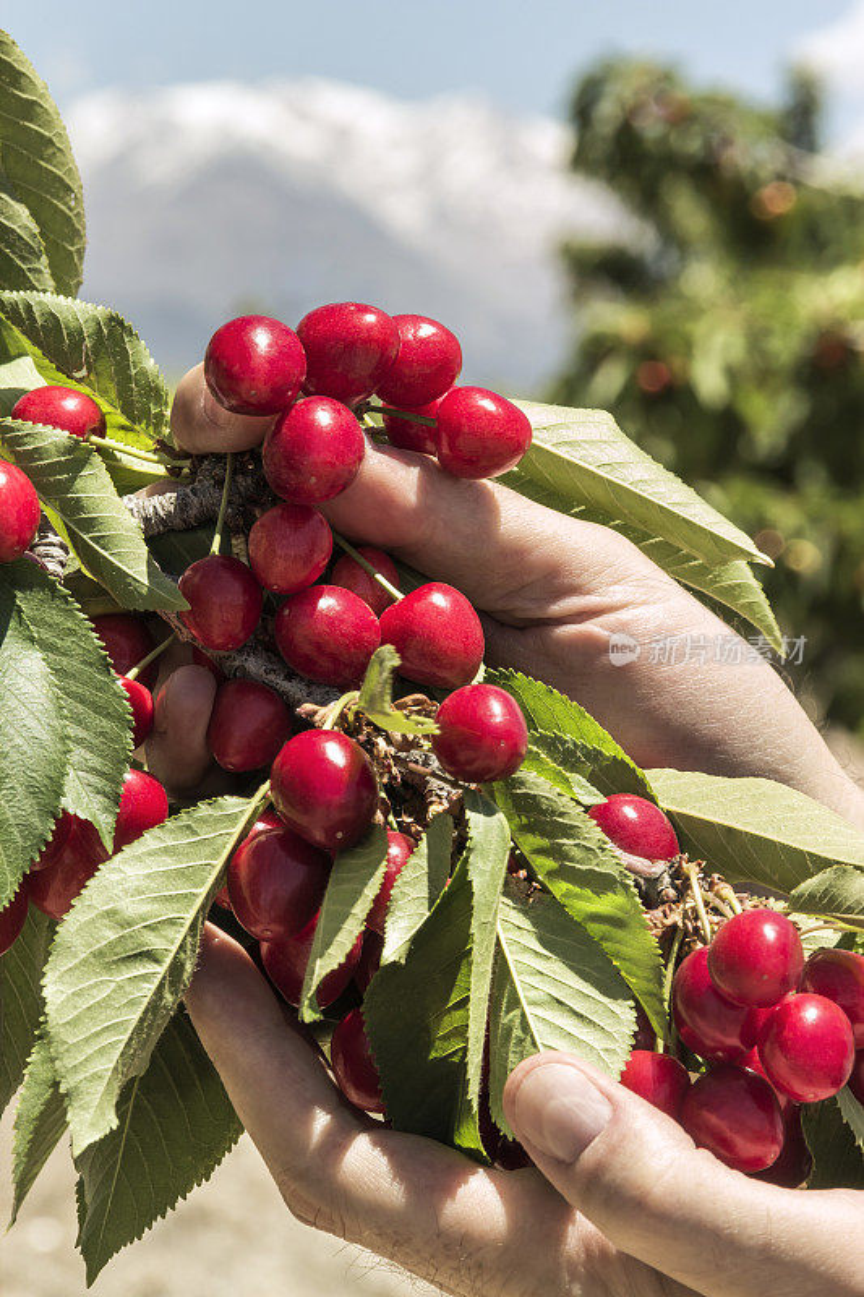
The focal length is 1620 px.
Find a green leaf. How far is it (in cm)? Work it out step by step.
Location: (132, 957)
Endpoints: (73, 1151), (200, 804)
Size in pixels = sqrt((200 - 73)^2 + (1151 - 804)^2) = 370 px
Actual size ≈ 7.1 cm
Depth = focal length * actual size / size in pixels = 1620 * 7.1 / 370 = 31.1 cm
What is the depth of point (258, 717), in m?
0.355
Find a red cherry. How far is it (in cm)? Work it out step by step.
Location: (325, 788)
Endpoints: (302, 735), (349, 845)
Size in pixels = sqrt((349 - 302)^2 + (845 - 735)^2) = 120 px
Actual size ≈ 2.3 cm
Depth = focal length * actual size / size in pixels = 1620 * 2.3 / 120 = 31.0 cm
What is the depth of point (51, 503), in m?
0.325
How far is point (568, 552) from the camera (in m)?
0.430
